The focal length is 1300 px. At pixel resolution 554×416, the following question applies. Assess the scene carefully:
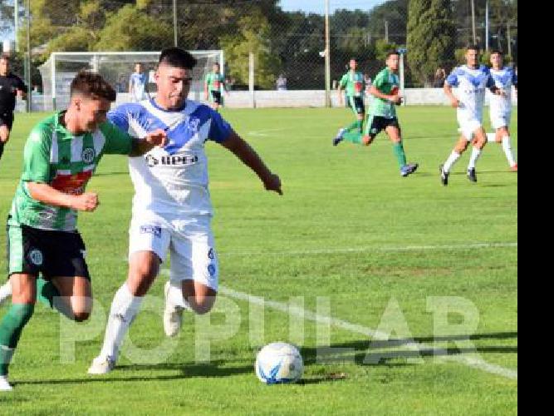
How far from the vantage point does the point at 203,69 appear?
199 ft

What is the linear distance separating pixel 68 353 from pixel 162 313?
1614mm

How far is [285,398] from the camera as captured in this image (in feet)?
23.9

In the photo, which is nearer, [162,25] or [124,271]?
[124,271]

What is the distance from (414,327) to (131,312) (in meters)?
2.28

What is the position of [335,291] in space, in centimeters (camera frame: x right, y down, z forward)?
(49, 69, 1084)

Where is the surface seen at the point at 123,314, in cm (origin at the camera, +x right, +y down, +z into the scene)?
(-95, 66, 805)

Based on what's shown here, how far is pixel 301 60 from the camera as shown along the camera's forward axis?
6767cm

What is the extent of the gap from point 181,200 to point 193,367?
47.5 inches

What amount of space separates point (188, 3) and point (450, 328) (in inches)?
2354

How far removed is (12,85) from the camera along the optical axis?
24.0m

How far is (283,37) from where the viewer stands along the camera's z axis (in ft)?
224

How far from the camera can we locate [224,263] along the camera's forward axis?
41.5 ft

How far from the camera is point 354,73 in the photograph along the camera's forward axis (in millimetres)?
35257

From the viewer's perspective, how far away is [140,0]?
68089 millimetres

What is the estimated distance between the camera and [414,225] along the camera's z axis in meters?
15.5

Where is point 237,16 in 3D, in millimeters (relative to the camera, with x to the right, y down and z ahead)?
(-2103, -10110, 68736)

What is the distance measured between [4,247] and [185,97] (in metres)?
5.53

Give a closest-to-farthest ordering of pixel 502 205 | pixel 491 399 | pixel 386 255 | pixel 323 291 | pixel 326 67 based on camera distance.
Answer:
pixel 491 399
pixel 323 291
pixel 386 255
pixel 502 205
pixel 326 67

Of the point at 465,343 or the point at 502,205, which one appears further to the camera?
the point at 502,205

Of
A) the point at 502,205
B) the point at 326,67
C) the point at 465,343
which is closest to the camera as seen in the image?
the point at 465,343

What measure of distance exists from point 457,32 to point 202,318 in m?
70.7
